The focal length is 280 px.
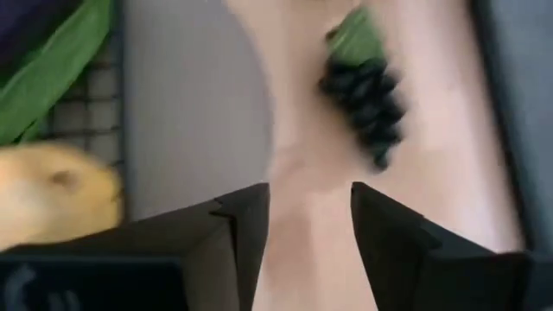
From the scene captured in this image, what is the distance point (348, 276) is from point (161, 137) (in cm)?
21.3

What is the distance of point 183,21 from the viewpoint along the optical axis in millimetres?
266

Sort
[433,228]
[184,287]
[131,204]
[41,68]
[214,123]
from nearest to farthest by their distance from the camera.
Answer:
1. [184,287]
2. [433,228]
3. [41,68]
4. [131,204]
5. [214,123]

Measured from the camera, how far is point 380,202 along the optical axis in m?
0.089

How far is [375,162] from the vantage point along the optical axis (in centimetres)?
27.1

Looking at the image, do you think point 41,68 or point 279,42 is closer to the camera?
point 41,68

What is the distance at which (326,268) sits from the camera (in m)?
0.257

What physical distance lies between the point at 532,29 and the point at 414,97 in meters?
0.216

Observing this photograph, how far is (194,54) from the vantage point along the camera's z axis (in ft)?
0.861

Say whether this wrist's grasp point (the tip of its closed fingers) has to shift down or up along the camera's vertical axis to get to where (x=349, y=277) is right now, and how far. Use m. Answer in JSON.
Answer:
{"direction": "down", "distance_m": 0.097}

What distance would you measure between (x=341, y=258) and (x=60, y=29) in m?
0.291

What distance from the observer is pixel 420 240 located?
0.065 metres

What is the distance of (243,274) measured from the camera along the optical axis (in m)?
0.075

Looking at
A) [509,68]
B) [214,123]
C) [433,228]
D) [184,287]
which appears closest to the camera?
[184,287]

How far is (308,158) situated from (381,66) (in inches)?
4.12

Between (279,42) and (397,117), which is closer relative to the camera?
(397,117)

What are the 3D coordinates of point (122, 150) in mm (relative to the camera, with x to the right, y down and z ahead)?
(-129, -3, 234)

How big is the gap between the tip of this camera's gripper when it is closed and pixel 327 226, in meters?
0.168

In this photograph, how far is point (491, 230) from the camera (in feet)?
1.014

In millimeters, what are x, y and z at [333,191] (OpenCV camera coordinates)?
(55, 35, 272)

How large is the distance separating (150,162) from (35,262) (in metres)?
0.216

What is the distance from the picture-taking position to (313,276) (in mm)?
253

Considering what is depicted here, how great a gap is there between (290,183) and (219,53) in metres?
0.142

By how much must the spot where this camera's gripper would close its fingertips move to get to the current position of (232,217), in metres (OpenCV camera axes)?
(-0.022, -0.002, -0.036)

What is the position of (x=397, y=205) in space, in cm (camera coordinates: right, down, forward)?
(3.8, 1.6, 8.7)

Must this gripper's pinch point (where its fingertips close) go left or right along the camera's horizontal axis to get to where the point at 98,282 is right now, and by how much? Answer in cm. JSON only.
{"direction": "left", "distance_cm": 3.3}

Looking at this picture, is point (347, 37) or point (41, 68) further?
point (347, 37)
